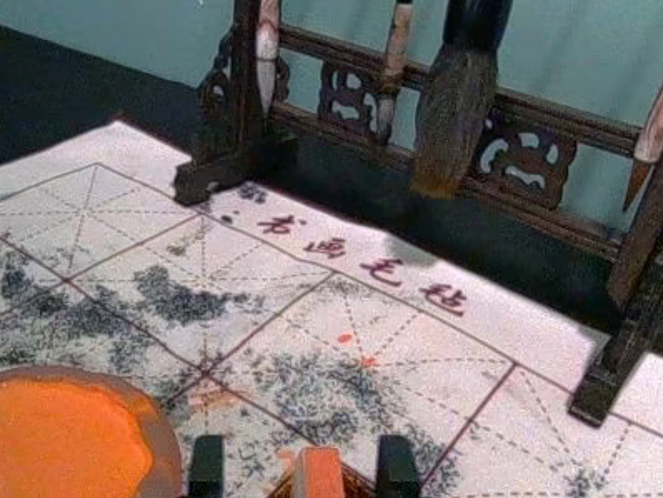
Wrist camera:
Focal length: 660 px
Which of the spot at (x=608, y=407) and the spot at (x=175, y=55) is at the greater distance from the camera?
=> The spot at (x=175, y=55)
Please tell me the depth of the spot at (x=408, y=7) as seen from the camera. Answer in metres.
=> About 0.302 meters
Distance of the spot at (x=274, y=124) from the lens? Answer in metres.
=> About 0.390 meters
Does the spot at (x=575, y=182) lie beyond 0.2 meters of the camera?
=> Yes
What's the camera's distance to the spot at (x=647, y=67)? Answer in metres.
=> About 0.382 meters
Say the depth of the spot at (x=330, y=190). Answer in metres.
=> About 0.426 meters
